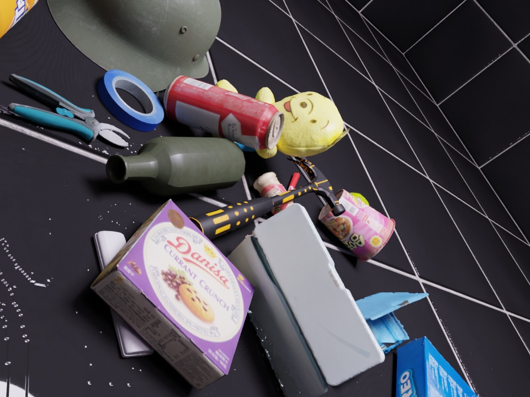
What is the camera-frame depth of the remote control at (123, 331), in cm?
48.9
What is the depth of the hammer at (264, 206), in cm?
71.8
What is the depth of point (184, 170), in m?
0.592
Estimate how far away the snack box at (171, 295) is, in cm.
51.5
